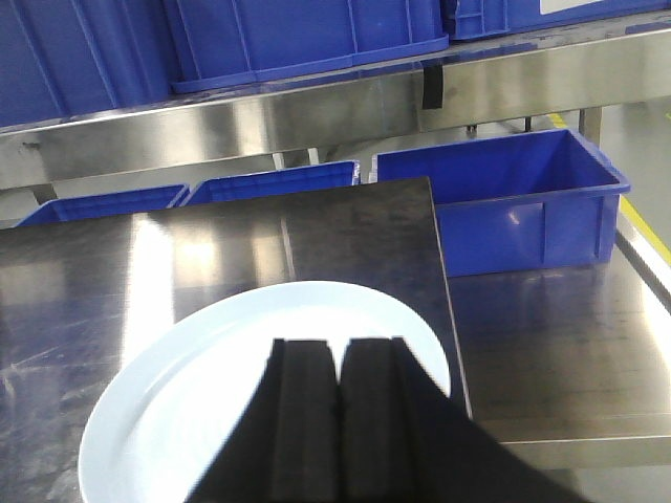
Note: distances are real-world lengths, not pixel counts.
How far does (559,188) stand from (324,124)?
852 millimetres

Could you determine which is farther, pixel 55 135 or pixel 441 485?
pixel 55 135

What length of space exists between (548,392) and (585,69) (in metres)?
0.51

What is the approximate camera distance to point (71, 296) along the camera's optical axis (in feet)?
1.42

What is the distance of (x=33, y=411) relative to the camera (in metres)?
0.31

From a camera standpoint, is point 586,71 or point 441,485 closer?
point 441,485

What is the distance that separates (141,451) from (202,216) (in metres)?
0.30

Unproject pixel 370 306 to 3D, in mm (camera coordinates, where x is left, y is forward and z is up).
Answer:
(-23, 325, -44)

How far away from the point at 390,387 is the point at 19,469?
0.27 meters

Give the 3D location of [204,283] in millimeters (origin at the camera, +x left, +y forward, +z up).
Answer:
(101, 415, -38)

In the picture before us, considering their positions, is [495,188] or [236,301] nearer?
[236,301]

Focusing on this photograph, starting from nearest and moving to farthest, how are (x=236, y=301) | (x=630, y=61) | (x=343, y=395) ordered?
(x=343, y=395) < (x=236, y=301) < (x=630, y=61)

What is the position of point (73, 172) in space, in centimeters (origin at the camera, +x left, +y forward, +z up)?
(26.7, 54.6, 6.6)

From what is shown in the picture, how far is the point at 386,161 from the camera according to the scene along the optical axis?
1.19 metres

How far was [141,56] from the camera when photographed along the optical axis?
0.64 meters

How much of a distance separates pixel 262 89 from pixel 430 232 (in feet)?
0.76

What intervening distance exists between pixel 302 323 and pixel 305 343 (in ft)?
0.75

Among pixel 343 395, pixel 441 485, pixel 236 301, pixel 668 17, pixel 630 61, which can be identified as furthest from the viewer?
pixel 668 17

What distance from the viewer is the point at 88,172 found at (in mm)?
547

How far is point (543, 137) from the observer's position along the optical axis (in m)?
1.15

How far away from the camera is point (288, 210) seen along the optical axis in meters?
0.51

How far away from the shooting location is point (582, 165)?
1.08 m

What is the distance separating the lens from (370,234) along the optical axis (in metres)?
0.44
